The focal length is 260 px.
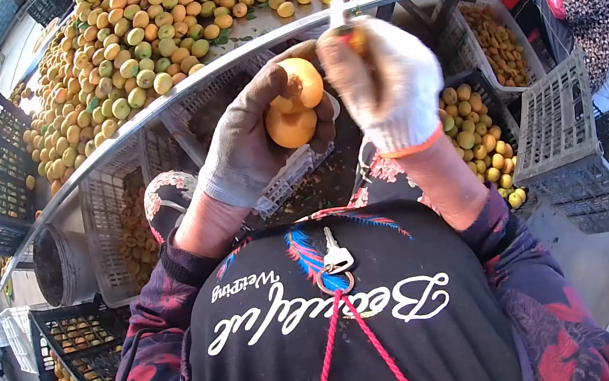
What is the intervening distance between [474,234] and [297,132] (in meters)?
0.200

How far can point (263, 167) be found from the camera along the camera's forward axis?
0.236 meters

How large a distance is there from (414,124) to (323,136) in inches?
3.34

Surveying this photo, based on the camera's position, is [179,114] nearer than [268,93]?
No

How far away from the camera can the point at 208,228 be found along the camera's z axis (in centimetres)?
23.5

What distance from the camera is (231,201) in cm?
24.0

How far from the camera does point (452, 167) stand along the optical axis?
0.204 m

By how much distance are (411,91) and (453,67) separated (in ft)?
2.943

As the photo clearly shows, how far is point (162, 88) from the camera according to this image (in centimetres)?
45.2

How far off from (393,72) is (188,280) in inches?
10.43

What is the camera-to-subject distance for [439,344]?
0.424ft

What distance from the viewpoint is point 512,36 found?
0.661 meters

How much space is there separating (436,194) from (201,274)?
0.240 metres

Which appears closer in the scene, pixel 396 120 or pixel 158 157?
pixel 396 120

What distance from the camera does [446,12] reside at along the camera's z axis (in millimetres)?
690

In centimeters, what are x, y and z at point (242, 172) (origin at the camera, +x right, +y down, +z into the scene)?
(-5.6, -1.5, 22.8)

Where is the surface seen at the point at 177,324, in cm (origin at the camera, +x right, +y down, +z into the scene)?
(-13.8, 14.3, 22.4)

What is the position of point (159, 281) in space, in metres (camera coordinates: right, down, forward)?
(-0.159, 0.101, 0.238)

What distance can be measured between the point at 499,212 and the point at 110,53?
2.490 ft

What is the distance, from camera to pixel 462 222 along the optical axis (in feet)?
0.721
